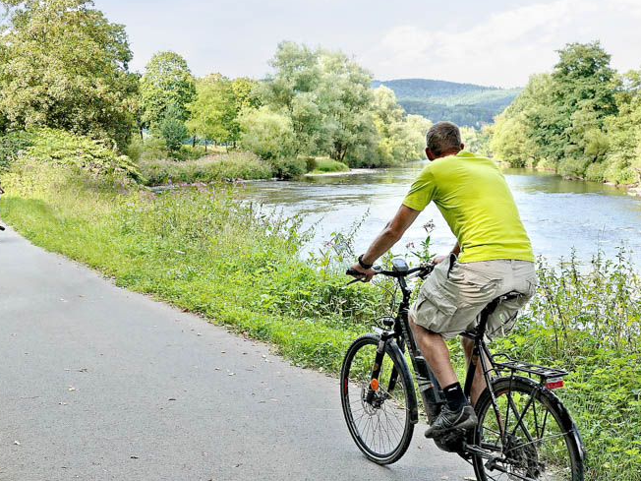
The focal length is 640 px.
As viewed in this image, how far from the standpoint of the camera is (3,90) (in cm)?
2900

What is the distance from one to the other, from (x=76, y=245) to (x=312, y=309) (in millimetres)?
6121

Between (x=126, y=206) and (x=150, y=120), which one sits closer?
(x=126, y=206)

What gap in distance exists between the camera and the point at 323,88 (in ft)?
206

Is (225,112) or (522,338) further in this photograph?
(225,112)

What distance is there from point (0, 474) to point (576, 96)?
63721mm

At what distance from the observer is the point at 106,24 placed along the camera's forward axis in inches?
1339

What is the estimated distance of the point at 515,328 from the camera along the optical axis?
712 centimetres

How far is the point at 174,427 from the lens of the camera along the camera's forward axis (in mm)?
4641

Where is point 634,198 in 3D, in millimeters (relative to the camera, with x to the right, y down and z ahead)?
(17567, -2376, 36052)

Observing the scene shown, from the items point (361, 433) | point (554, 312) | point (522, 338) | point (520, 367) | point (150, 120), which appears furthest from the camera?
point (150, 120)

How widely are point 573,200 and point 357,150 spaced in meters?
38.2

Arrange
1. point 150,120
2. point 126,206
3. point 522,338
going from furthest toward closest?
point 150,120
point 126,206
point 522,338

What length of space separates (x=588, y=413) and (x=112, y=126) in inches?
1203

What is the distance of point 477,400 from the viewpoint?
137 inches

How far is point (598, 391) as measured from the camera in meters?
5.12

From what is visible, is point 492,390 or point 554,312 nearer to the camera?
point 492,390

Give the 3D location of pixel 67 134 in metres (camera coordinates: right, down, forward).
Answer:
(-11.13, -4.67, 28.11)

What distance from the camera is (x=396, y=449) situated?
160 inches

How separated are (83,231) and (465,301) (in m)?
11.7

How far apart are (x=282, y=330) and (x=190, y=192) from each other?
308 inches

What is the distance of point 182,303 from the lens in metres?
8.32

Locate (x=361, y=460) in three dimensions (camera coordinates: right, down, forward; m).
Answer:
(0.26, 1.42, 4.21)
